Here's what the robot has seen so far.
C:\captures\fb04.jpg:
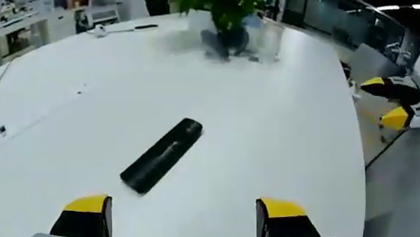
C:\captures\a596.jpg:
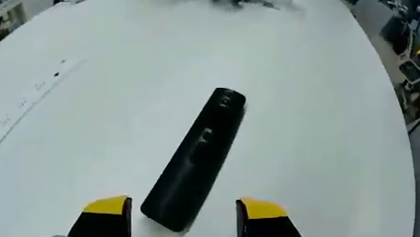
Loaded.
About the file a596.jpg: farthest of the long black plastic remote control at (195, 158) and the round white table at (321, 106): round white table
